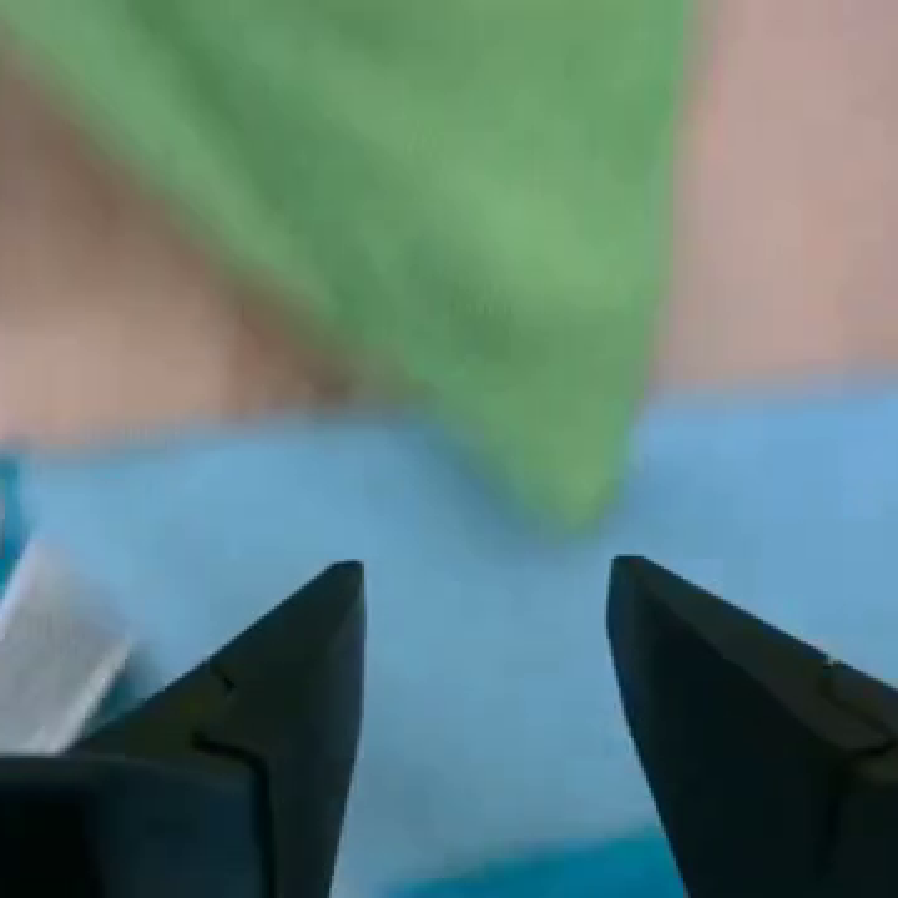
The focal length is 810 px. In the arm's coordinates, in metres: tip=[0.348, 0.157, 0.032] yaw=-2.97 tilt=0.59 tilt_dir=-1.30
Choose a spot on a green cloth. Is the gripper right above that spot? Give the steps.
Green cloth: pixel (407, 150)
Where the gripper would land: (478, 602)
Gap right in the picture: about -0.014 m
Gap up in the picture: about 0.091 m
Picture right, in the arm's axes = (cos(yaw), sin(yaw)) = (cos(-2.97), sin(-2.97)) = (-0.985, -0.171)
Picture up, in the arm's axes = (-sin(yaw), cos(yaw)) = (0.171, -0.985)
Move = gap right * picture right + gap up * picture up = -0.014 * (-0.985, -0.171) + 0.091 * (0.171, -0.985) = (0.029, -0.087) m
Target = tip + move = (0.348, 0.157) + (0.029, -0.087) = (0.377, 0.070) m
Length of the move = sqrt(0.029^2 + (-0.087)^2) = 0.092 m
Lined up (within 0.02 m)? 0.092 >= 0.02, so no
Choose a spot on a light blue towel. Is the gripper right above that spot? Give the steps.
Light blue towel: pixel (839, 500)
Where the gripper would land: (478, 602)
Gap right in the picture: about 0.066 m
Gap up in the picture: about 0.019 m
Picture right, in the arm's axes = (cos(yaw), sin(yaw)) = (cos(-2.97), sin(-2.97)) = (-0.985, -0.171)
Picture up, in the arm's axes = (-sin(yaw), cos(yaw)) = (0.171, -0.985)
Move = gap right * picture right + gap up * picture up = 0.066 * (-0.985, -0.171) + 0.019 * (0.171, -0.985) = (-0.062, -0.030) m
Target = tip + move = (0.348, 0.157) + (-0.062, -0.030) = (0.286, 0.127) m
Length of the move = sqrt((-0.062)^2 + (-0.030)^2) = 0.069 m
Lined up (within 0.02 m)? 0.069 >= 0.02, so no
